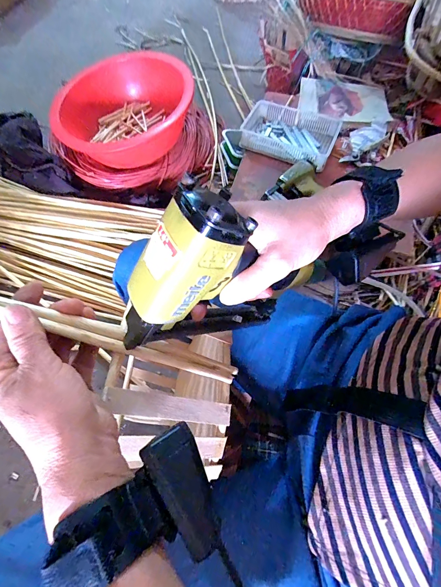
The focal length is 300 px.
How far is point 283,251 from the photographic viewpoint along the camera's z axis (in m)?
0.210

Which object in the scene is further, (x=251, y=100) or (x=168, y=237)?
(x=251, y=100)

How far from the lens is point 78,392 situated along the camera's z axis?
0.190 metres

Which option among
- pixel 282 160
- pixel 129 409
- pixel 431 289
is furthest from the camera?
pixel 282 160

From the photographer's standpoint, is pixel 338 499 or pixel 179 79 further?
pixel 179 79

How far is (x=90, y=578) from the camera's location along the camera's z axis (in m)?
0.136

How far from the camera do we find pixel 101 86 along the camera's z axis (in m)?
1.069

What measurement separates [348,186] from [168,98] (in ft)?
3.429

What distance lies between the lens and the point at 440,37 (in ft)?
2.380

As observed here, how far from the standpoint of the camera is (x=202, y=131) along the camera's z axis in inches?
45.02

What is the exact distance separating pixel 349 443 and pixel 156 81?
1172 millimetres

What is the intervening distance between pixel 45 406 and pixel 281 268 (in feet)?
0.577

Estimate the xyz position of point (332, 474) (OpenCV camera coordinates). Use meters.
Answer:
(0.109, 0.177, 0.289)

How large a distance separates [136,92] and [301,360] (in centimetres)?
112.1

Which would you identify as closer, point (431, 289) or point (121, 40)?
point (431, 289)

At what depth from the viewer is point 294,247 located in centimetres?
21.2

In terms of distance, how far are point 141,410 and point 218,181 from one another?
98.9 centimetres

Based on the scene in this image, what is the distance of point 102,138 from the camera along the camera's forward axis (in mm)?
1000

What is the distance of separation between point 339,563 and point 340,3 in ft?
4.221

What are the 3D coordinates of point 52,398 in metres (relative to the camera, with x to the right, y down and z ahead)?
(-0.103, 0.064, 0.181)

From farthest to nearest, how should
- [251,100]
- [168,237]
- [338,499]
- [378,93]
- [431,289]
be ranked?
[251,100] > [378,93] > [431,289] > [338,499] > [168,237]

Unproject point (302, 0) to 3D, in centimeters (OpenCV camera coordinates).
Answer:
(25.0, -89.5, 90.5)

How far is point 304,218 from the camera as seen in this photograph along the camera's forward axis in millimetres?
218
